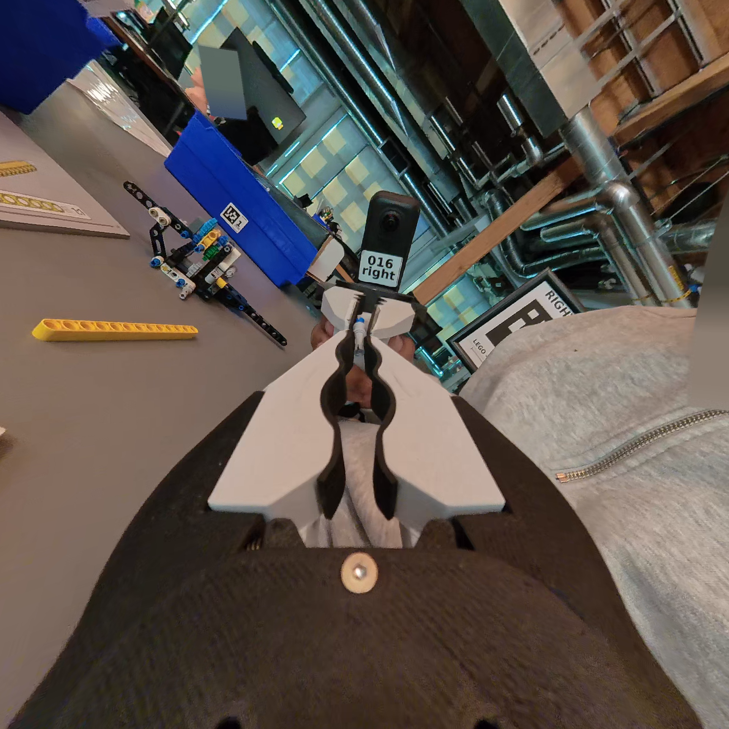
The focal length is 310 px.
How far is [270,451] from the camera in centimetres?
7.6

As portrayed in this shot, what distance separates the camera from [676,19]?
6.379ft

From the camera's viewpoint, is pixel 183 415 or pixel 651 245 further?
pixel 651 245

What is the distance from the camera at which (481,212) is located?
4407 mm

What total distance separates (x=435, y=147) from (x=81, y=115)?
202.58 inches

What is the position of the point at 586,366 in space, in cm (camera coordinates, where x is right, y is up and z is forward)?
(18.8, -0.1, 25.9)

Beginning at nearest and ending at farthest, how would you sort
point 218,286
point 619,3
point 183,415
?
point 183,415 < point 218,286 < point 619,3

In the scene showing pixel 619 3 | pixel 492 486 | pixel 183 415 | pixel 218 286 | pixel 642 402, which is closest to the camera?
pixel 492 486

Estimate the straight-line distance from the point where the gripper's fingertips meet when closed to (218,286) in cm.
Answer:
22.4

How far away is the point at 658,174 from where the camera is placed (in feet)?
8.65

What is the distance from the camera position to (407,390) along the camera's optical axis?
9.7 cm

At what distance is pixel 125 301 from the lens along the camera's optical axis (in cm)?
20.9

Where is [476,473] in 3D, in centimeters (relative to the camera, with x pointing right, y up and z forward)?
(2.6, -2.5, 7.1)

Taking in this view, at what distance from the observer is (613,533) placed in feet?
0.55

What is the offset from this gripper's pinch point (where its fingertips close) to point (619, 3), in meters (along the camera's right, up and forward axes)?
(1.623, 2.289, 1.797)

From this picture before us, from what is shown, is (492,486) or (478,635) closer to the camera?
(478,635)

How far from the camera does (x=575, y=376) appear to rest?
0.26m

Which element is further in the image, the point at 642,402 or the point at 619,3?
the point at 619,3

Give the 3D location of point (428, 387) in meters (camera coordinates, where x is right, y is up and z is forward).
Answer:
(0.020, -0.007, 0.098)

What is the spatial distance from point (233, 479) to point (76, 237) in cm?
25.0

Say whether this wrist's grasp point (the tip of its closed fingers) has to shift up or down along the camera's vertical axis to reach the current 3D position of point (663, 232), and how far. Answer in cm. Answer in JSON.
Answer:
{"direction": "up", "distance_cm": 89.0}

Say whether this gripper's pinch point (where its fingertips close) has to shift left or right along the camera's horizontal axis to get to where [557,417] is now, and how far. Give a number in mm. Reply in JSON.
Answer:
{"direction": "right", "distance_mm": 155}

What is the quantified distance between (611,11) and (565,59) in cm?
36.4

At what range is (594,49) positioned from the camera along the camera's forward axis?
7.873 ft

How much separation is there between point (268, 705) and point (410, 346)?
246mm

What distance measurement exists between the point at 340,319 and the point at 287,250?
43.9 cm

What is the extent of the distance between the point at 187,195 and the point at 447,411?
1.967ft
